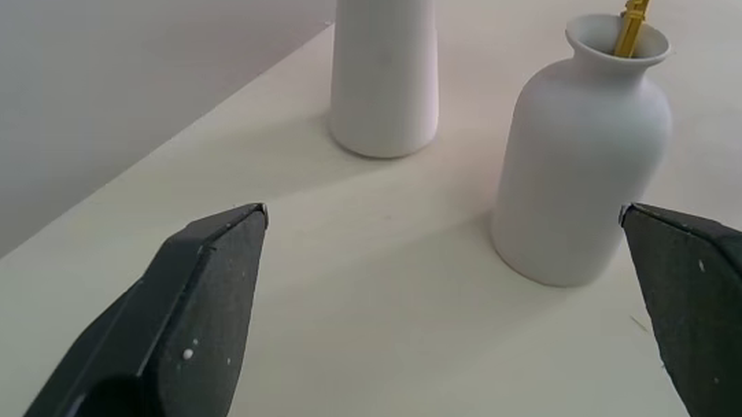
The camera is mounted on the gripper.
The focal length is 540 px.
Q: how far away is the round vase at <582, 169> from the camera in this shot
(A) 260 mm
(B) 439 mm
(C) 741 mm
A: (A)
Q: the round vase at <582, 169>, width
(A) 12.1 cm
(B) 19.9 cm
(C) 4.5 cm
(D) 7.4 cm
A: (D)
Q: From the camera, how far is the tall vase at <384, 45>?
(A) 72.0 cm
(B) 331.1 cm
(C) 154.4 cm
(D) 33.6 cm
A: (D)
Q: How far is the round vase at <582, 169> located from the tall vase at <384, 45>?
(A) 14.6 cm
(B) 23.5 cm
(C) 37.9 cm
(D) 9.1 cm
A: (A)
